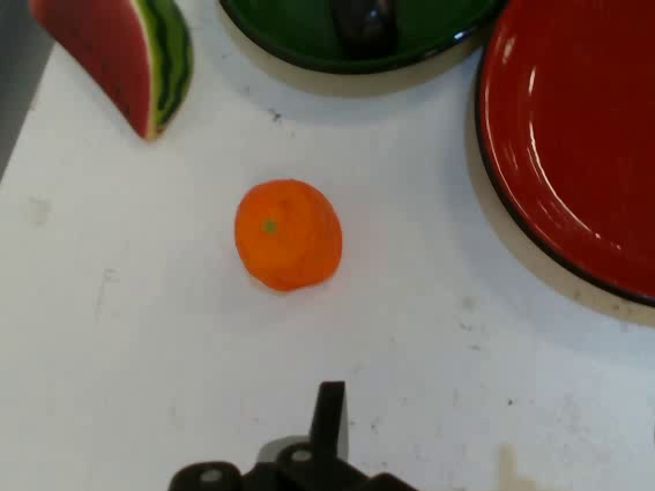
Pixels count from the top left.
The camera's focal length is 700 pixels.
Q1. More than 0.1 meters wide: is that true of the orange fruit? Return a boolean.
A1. False

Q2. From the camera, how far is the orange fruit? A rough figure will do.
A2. Roughly 0.39 meters from the viewpoint.

